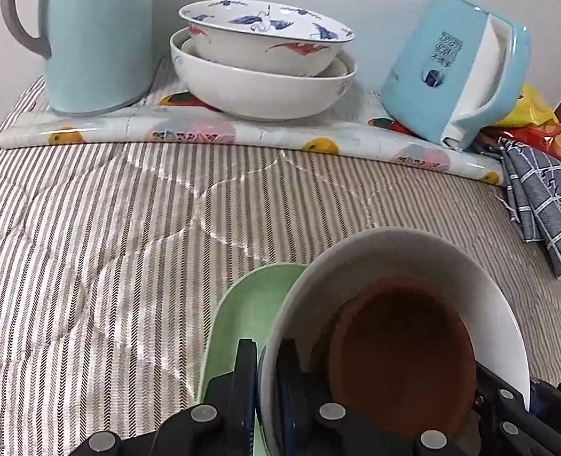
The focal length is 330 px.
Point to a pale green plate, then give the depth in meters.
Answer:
(241,321), 0.157 meters

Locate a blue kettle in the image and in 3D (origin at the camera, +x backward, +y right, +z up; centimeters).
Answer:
(452,70), at (-31.6, 20.1, 18.9)

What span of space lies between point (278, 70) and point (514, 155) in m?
0.315

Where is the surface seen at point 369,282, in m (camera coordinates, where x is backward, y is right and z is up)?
(-0.132, 0.037, -0.022)

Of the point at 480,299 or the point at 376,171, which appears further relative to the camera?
the point at 376,171

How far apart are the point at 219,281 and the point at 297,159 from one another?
0.149 metres

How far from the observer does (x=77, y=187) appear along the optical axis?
0.241 meters

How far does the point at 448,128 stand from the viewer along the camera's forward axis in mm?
359

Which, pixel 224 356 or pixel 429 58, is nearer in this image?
pixel 224 356

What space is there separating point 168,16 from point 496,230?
48.8cm

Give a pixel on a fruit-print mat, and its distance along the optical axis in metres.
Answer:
(216, 137), 0.291 metres

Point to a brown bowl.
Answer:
[404,352]

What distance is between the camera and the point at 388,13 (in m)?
0.381

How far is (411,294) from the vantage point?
12.1 centimetres

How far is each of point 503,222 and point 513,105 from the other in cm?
15.2

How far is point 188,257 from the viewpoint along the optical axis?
0.228 metres

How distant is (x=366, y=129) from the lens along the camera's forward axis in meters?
0.344

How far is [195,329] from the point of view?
198 mm

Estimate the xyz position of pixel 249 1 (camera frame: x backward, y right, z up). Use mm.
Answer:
(-343, -35, 289)

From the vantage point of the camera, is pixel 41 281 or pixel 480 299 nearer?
pixel 480 299

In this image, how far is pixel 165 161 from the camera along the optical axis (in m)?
0.278

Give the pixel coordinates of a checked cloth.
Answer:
(547,209)

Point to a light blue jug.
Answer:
[93,5]
